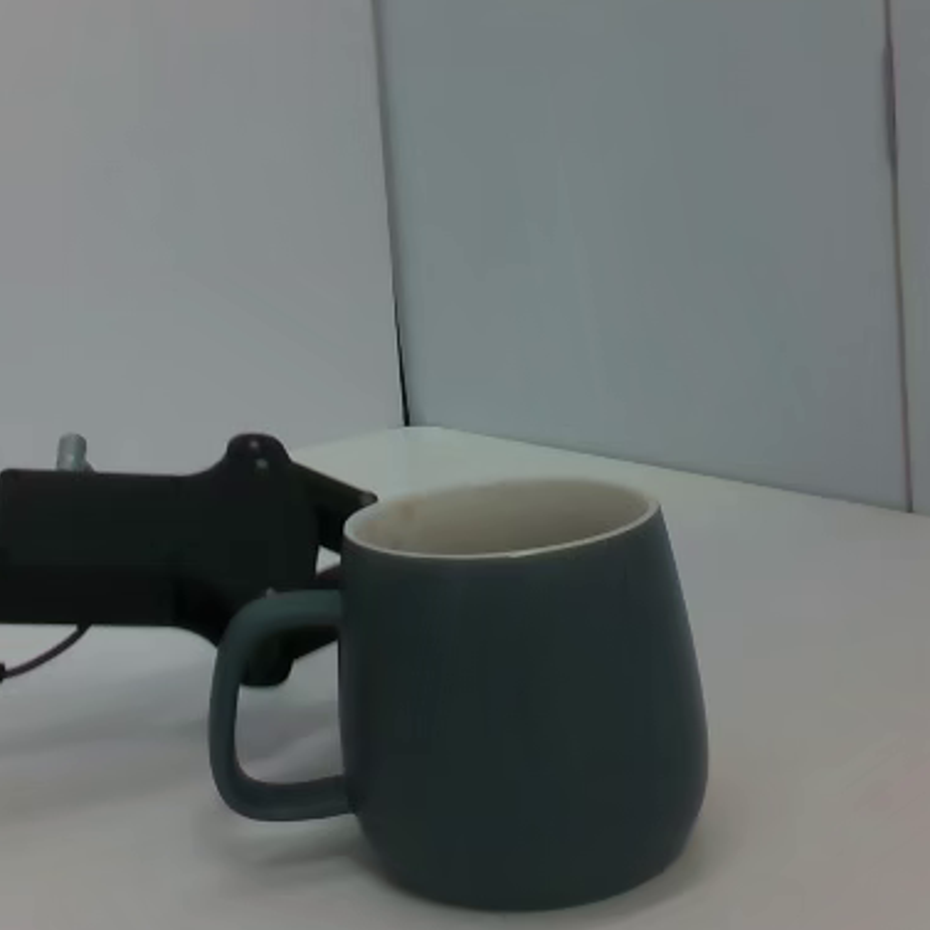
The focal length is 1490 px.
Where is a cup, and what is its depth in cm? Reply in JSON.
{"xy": [526, 696], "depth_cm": 35.7}
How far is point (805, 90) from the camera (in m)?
0.673
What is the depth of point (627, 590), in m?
0.362
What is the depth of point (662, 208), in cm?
76.2
